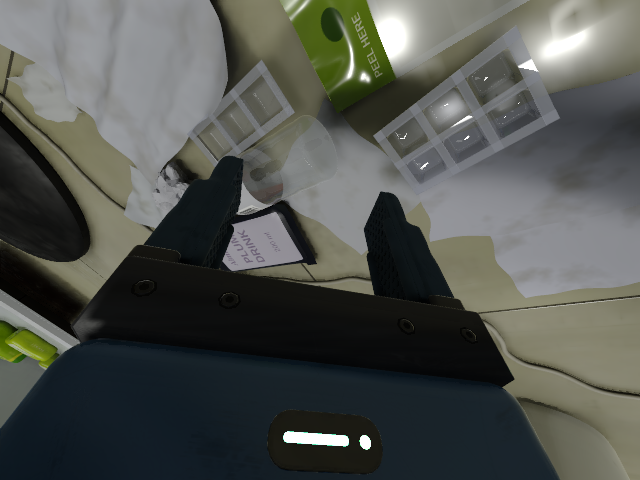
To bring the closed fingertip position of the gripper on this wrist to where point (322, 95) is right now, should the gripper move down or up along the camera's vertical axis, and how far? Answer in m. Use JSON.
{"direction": "up", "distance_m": 0.093}

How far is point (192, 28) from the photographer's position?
203 mm

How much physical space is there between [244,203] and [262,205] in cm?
1.6

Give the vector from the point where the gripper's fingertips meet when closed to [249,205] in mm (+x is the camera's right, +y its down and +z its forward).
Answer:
(-59, -8, 96)

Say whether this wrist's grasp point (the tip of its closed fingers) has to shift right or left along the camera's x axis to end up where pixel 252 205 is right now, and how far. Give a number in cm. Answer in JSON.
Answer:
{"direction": "left", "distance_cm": 5.6}

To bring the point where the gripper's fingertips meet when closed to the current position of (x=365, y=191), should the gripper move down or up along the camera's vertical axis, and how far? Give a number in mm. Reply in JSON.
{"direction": "up", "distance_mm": 23}

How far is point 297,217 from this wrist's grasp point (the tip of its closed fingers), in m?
0.156

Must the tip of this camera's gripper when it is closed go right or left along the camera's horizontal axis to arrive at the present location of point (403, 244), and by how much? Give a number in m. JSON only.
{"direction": "right", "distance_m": 0.041}

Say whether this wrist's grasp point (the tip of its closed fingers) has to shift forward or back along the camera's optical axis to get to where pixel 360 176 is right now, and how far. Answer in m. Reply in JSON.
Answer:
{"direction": "forward", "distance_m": 0.098}

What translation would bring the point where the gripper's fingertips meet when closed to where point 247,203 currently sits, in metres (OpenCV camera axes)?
(-0.060, -0.009, 0.094)

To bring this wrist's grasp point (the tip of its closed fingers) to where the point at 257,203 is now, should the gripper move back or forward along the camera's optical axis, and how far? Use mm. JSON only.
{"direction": "forward", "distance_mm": 93}

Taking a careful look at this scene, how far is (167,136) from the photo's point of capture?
0.909 feet

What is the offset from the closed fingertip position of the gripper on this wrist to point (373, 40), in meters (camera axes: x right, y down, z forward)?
(0.042, -0.112, 0.031)

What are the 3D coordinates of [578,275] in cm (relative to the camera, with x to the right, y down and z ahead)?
(23.6, 3.2, 24.5)

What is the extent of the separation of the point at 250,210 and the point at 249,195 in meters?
0.025

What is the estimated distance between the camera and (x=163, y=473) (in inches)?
1.43

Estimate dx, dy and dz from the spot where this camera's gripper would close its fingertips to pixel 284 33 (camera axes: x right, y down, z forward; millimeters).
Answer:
(-20, -129, 47)

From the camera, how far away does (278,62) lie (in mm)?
212

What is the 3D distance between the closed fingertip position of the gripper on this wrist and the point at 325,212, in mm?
138
